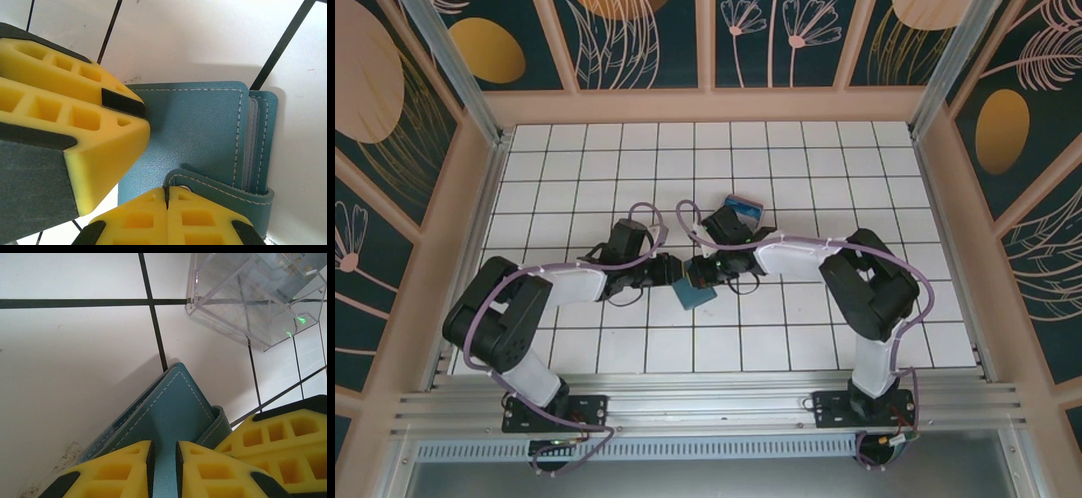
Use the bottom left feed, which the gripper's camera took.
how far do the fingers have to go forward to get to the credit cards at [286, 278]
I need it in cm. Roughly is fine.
Approximately 12 cm.
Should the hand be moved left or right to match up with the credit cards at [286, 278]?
Right for the credit cards at [286, 278].
